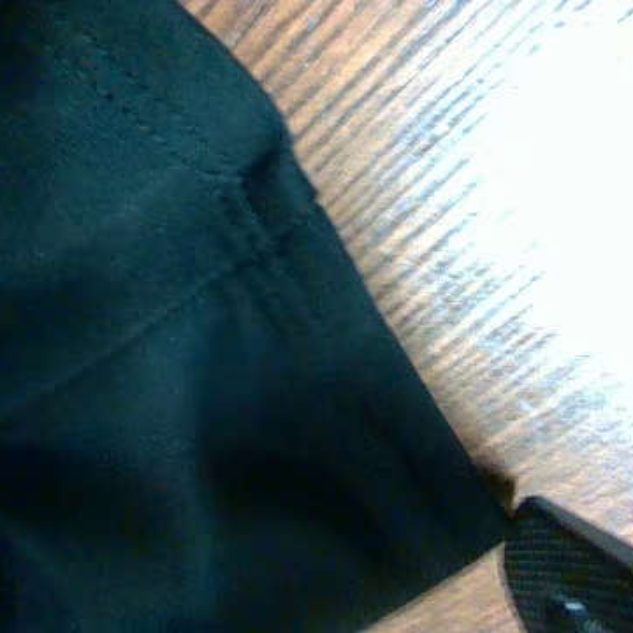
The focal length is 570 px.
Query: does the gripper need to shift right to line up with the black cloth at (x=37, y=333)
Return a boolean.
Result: False
